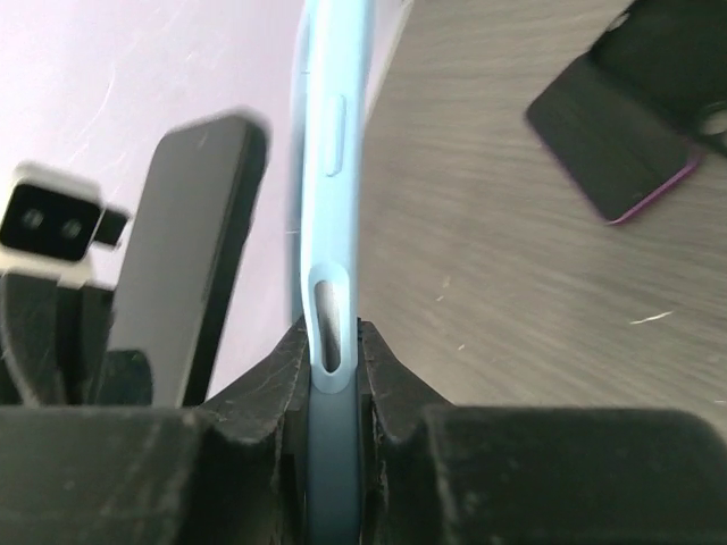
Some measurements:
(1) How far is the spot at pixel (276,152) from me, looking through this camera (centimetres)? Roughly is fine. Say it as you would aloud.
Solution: sixty-nine centimetres
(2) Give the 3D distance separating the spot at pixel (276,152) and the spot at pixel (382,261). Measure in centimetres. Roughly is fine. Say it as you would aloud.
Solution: twenty-five centimetres
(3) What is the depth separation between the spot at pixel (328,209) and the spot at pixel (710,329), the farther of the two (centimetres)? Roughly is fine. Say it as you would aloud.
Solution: twenty centimetres
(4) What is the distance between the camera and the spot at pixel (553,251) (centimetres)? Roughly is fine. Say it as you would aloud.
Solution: thirty-nine centimetres
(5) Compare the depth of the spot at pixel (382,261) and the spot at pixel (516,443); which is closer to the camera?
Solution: the spot at pixel (516,443)
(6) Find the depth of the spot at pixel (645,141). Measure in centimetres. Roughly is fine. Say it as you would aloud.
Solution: thirty-five centimetres
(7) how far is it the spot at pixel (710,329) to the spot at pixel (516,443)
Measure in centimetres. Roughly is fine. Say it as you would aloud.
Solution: thirty-three centimetres
